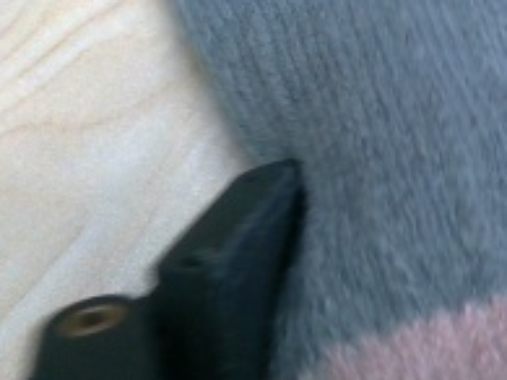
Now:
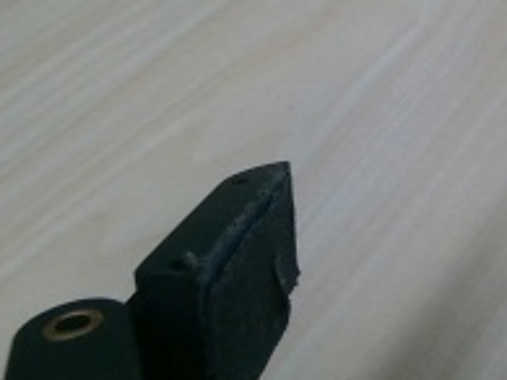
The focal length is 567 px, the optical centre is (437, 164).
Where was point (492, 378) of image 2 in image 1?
out of view
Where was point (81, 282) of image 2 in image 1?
out of view
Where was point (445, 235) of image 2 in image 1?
out of view
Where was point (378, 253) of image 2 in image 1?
out of view
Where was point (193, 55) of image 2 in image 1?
out of view
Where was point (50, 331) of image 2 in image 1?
on the gripper
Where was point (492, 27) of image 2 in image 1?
hidden
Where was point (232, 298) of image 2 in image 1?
on the gripper
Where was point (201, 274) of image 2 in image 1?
on the gripper
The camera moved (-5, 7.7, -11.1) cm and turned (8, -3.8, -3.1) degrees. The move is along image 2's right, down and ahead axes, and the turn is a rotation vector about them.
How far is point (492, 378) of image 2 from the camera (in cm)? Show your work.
In image 1: out of view, so can't triangulate
Estimated depth ≈ 15.7 cm
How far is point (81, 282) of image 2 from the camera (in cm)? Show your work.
In image 1: out of view, so can't triangulate
Estimated depth ≈ 15.6 cm
